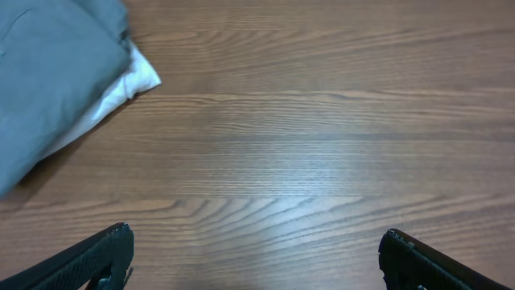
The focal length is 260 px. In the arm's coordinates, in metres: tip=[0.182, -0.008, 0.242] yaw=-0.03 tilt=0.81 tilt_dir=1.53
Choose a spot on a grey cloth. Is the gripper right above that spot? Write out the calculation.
Grey cloth: at (65, 39)
Spot straight below the gripper: (255, 240)
Error right in the image ≈ -0.245 m
Error up in the image ≈ 0.240 m
Image right, in the arm's axes = (cos(yaw), sin(yaw)) = (cos(-0.03), sin(-0.03)) = (1.000, -0.030)
Image up, in the arm's axes = (-sin(yaw), cos(yaw)) = (0.030, 1.000)
Move = error right × image right + error up × image up = -0.245 × (1.000, -0.030) + 0.240 × (0.030, 1.000) = (-0.238, 0.247) m
New position = tip + move = (0.182, -0.008) + (-0.238, 0.247) = (-0.056, 0.239) m
Length of the move = √((-0.238)² + 0.247²) = 0.343 m
Lined up (within 0.02 m)? 0.343 ≥ 0.02, so no
